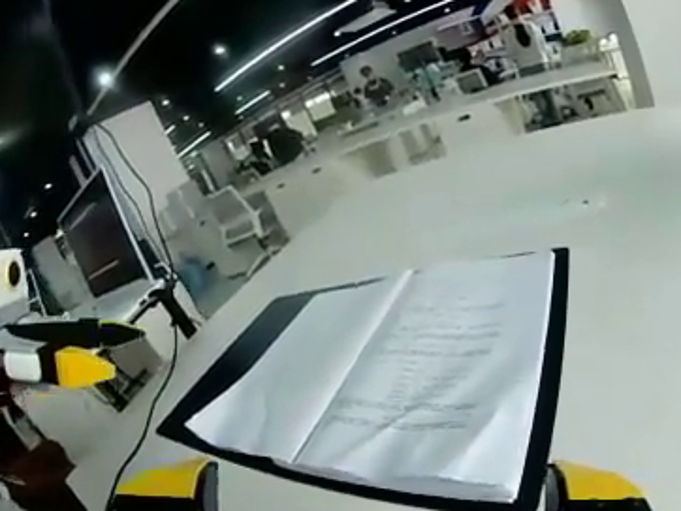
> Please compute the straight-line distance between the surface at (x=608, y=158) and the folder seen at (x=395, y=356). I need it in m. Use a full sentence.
The distance separating the surface at (x=608, y=158) and the folder seen at (x=395, y=356) is roughly 0.55 m.
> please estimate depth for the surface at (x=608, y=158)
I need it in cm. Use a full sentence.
The surface at (x=608, y=158) appears at a camera distance of 59 cm.
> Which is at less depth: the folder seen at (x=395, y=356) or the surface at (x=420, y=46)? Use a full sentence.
The nearer to the camera, of the folder seen at (x=395, y=356) and the surface at (x=420, y=46), is the folder seen at (x=395, y=356).
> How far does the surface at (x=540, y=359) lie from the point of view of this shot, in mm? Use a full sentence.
The estimated depth of the surface at (x=540, y=359) from the camera is 271 mm.
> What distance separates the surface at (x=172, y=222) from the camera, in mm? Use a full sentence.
The camera is separated from the surface at (x=172, y=222) by 4060 mm.
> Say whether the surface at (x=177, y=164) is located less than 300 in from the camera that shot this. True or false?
True
